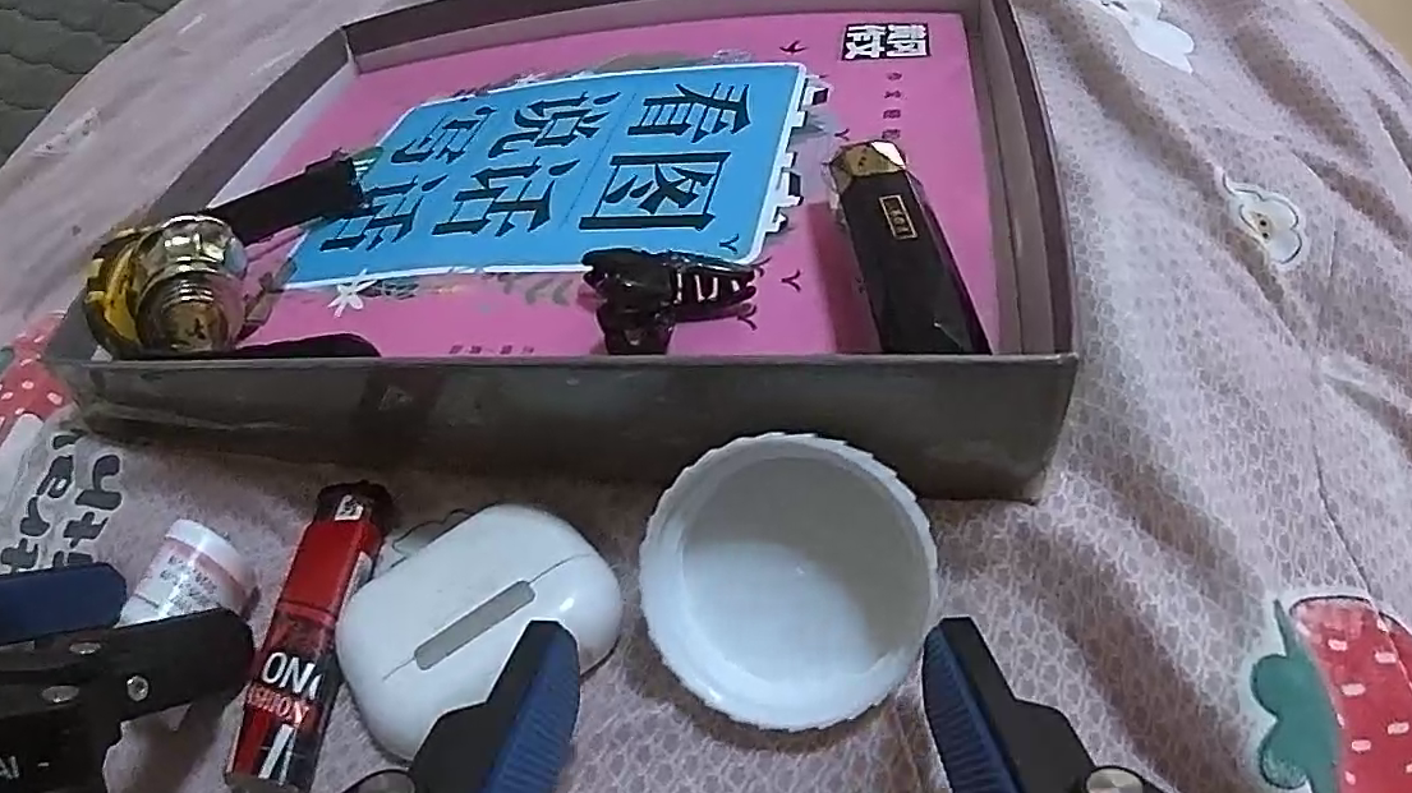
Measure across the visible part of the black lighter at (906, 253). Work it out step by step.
Physical size ≈ 2.0 cm
Endpoints: (858, 272), (946, 239)
Size in pixels = √((946 - 858)² + (272 - 239)²) = 94 px
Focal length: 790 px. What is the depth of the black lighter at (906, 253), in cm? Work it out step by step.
Distance from the camera = focal length × physical size / size in pixels = 790 × 2.0 / 94 = 16.8 cm
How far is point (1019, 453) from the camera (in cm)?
13.9
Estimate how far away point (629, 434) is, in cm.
15.1
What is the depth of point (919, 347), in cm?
14.1
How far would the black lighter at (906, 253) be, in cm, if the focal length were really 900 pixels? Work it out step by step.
Distance from the camera = focal length × physical size / size in pixels = 900 × 2.0 / 94 = 19.1 cm
